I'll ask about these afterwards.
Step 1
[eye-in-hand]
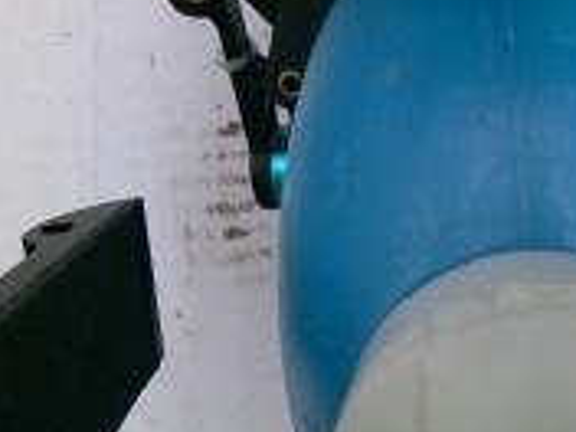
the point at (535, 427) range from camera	3.8 cm
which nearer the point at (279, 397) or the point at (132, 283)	the point at (132, 283)
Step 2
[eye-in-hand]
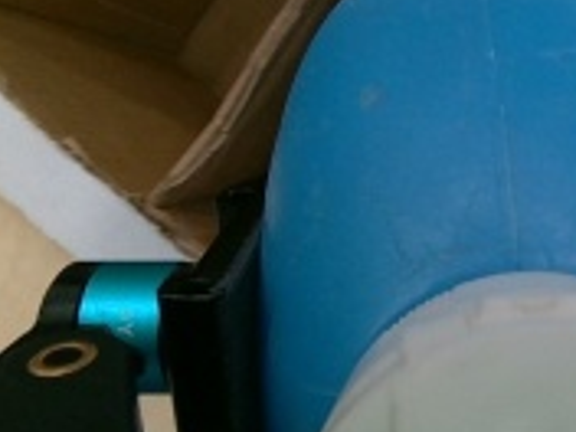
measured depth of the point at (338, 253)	8.4 cm
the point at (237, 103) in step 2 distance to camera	18.6 cm
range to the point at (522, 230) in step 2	7.5 cm
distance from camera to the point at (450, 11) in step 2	9.1 cm
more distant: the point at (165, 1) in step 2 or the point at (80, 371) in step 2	the point at (165, 1) in step 2
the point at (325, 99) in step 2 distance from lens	9.4 cm
